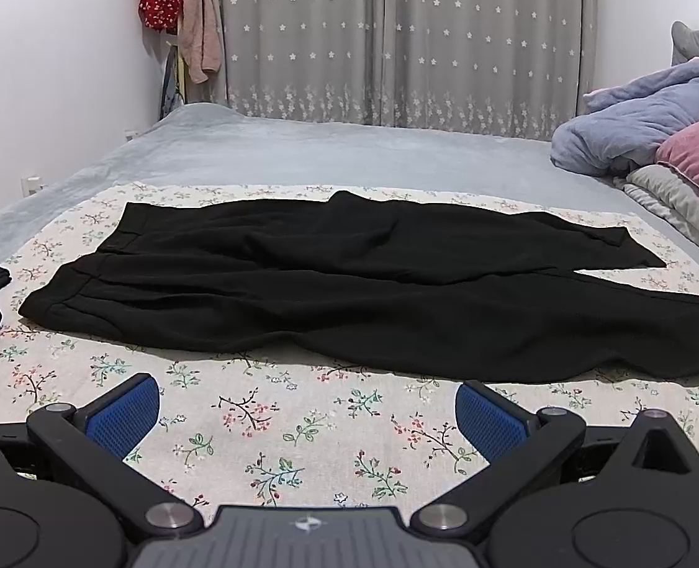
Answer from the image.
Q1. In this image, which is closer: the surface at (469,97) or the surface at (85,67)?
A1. The surface at (85,67)

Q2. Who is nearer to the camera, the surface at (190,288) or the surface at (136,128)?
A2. The surface at (190,288)

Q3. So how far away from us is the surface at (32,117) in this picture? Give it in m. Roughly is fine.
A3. ~1.3m

